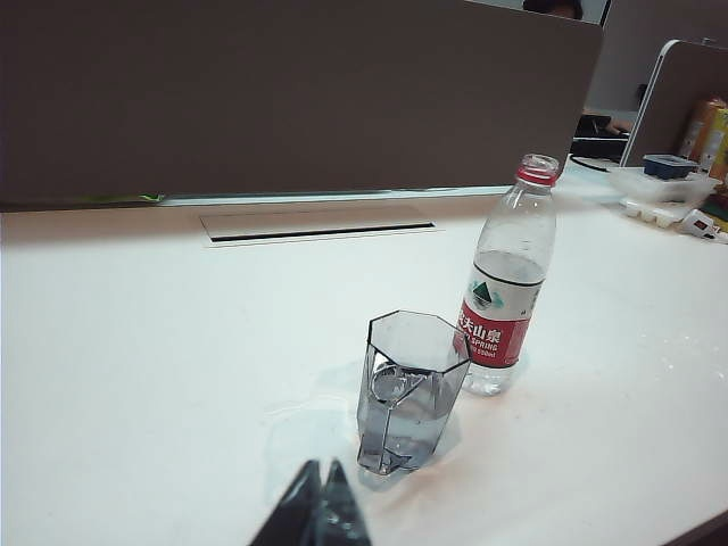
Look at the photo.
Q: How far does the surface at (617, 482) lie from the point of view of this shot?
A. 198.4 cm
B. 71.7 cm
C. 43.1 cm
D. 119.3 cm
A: C. 43.1 cm
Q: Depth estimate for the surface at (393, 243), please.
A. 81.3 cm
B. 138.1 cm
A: A. 81.3 cm
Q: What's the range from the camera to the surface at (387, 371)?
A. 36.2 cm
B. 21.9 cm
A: A. 36.2 cm
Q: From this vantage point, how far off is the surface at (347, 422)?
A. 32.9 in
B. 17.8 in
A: B. 17.8 in
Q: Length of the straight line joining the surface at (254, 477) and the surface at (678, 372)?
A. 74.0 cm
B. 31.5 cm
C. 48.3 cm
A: C. 48.3 cm
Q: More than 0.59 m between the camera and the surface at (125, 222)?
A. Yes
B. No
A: A. Yes
